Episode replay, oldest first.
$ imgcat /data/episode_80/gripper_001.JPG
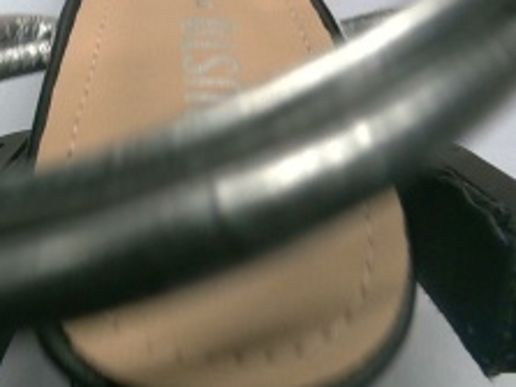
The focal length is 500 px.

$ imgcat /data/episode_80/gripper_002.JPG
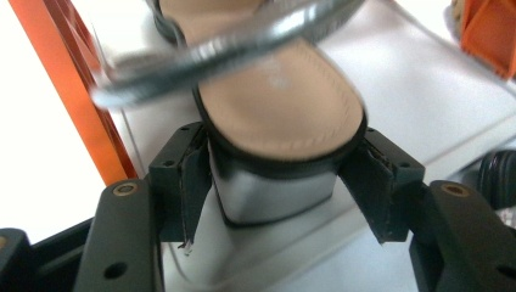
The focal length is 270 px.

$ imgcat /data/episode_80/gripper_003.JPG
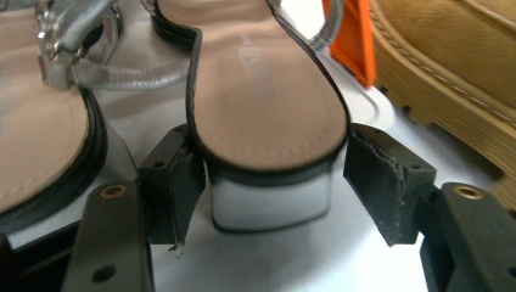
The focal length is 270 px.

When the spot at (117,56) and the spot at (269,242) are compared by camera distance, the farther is the spot at (117,56).
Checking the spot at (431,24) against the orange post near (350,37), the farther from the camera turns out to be the orange post near (350,37).
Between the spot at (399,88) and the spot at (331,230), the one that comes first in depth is the spot at (331,230).
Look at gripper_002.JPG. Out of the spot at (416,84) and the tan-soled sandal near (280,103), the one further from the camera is the spot at (416,84).
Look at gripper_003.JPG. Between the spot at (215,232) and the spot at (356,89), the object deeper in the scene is the spot at (356,89).
